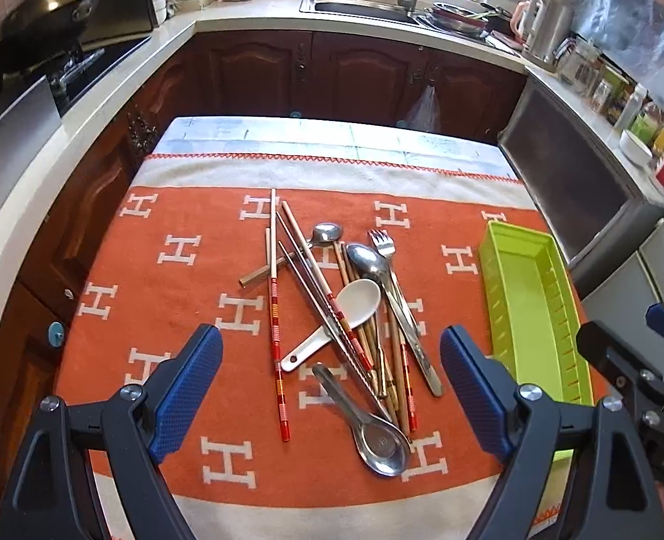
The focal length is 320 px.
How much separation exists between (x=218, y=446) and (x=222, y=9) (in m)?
1.125

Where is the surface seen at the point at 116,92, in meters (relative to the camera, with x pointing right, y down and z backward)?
(-0.367, -0.288, -0.382)

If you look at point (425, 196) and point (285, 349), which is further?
point (425, 196)

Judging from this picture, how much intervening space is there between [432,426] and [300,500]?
14.1 centimetres

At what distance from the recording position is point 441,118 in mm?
973

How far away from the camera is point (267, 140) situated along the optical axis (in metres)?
0.485

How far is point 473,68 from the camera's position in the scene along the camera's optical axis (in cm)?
80.8

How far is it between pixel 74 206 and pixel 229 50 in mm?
672

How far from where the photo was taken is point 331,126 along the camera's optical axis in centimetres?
52.8

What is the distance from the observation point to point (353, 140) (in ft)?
1.676

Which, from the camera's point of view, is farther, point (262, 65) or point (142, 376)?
point (262, 65)

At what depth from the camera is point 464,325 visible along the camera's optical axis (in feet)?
1.111

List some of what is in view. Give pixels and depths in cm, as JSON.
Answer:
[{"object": "green tray", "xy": [532, 310], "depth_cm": 35.7}, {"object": "orange H-patterned cloth", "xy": [175, 284], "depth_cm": 32.3}, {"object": "white ceramic spoon", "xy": [356, 300], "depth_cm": 32.2}, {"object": "fork", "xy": [382, 243], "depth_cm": 36.9}]

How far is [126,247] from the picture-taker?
33.7 centimetres

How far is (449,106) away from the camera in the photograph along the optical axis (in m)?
0.936

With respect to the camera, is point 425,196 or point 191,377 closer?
point 191,377

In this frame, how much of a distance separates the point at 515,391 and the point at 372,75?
100.2 centimetres

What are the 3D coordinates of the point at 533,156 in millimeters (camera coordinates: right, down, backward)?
(661, -352, -835)
